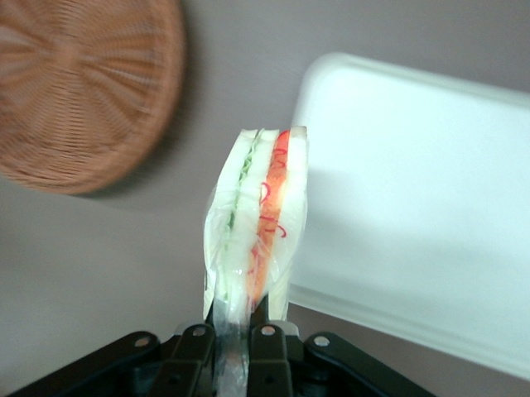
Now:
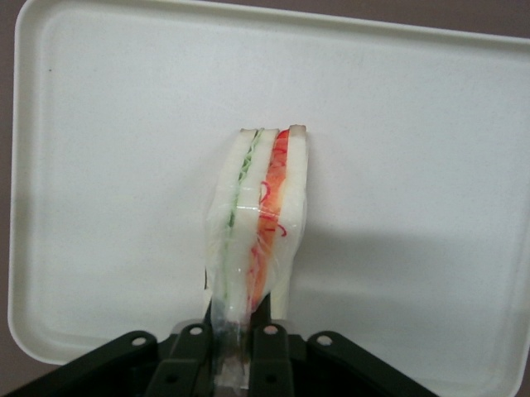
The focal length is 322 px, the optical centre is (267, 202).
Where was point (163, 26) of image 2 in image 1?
[405, 87]
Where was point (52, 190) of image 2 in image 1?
hidden
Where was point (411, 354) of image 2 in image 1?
out of view
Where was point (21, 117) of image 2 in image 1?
hidden
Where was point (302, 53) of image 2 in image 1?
[505, 118]
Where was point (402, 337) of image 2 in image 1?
out of view
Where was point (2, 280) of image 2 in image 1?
hidden
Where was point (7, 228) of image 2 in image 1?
hidden
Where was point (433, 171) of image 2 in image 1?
out of view
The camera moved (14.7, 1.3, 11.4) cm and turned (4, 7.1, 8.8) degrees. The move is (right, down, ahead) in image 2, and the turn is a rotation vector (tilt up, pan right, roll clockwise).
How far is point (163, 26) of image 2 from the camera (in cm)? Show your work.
Match in image 1: (405, 87)
Lens distortion: small
Corrected for the turn = (405, 87) rotated by (-4, -7.1, -8.8) degrees = (341, 100)
Parallax in x = 341 − 163 = 178 px
Pixels from centre = 341 − 267 = 74 px
Depth = (focal length × move right − pixels from centre × move ahead) / parallax = (322 × 14.7 − 74 × 11.4) / 178 = (4733.4 − 843.6) / 178 = 3889.8 / 178 = 21.9 cm
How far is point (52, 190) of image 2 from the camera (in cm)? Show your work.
Match in image 1: hidden, so can't triangulate
Estimated depth ≈ 23.3 cm
